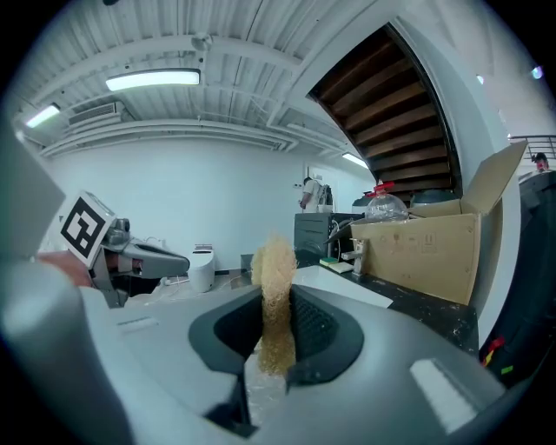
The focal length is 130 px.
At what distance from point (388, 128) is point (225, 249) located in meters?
3.079

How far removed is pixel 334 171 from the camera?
3338 millimetres

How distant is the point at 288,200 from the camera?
9.121 feet

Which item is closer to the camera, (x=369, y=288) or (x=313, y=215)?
(x=369, y=288)

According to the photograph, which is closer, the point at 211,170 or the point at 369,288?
the point at 369,288

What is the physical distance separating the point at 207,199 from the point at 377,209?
2337 millimetres

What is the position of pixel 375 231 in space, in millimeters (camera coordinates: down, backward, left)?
(49, -483, -406)

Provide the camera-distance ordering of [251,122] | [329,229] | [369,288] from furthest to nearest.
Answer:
1. [251,122]
2. [329,229]
3. [369,288]

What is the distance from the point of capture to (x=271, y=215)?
8.565ft

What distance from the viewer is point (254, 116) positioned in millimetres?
1955

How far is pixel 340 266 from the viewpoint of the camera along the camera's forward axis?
1.972ft

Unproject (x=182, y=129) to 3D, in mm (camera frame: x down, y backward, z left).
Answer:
(-1493, -1594, 1591)

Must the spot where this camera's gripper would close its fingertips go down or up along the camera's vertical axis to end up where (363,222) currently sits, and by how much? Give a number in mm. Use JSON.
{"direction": "up", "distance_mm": 42}

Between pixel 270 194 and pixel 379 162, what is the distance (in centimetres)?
204.4

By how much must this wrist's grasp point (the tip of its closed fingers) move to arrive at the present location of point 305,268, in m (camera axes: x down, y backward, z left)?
(0.205, -0.552, -0.141)

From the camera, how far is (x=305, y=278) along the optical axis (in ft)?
1.780

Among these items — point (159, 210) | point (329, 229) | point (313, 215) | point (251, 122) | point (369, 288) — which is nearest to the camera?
point (369, 288)

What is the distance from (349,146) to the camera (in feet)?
8.663

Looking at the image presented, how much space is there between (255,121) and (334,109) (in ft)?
4.718

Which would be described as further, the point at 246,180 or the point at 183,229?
the point at 246,180

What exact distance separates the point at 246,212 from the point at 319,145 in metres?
2.102

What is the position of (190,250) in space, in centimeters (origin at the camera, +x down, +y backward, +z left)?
(52.9, -197.3, 153.8)

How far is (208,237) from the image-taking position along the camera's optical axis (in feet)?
6.927

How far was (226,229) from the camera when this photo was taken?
2241mm

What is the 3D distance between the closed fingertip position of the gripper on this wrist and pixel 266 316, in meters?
0.029

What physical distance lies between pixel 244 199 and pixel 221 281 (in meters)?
1.493

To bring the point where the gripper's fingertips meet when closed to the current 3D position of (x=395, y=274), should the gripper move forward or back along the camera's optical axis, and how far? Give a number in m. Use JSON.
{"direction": "forward", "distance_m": 0.292}
